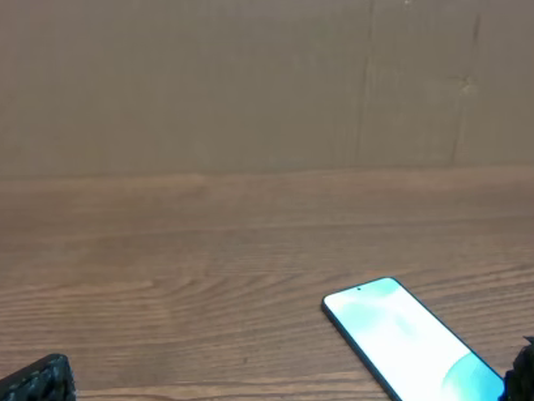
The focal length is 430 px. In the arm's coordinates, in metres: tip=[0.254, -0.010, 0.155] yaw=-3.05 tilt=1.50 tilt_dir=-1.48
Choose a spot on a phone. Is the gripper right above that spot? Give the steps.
Phone: at (418, 363)
Going straight down, the gripper lands: below the image
Gap right in the image ~ 0.100 m
Gap up in the image ~ 0.147 m
Image right, in the arm's axes = (cos(yaw), sin(yaw)) = (cos(-3.05), sin(-3.05)) = (-0.996, -0.091)
Image up, in the arm's axes = (-sin(yaw), cos(yaw)) = (0.091, -0.996)
Move = gap right * image right + gap up * image up = 0.100 * (-0.996, -0.091) + 0.147 * (0.091, -0.996) = (-0.086, -0.156) m
New position = tip + move = (0.254, -0.010) + (-0.086, -0.156) = (0.168, -0.166) m
Distance to move = sqrt((-0.086)**2 + (-0.156)**2) = 0.178 m
Lined up (within 0.02 m)? 0.178 >= 0.02, so no
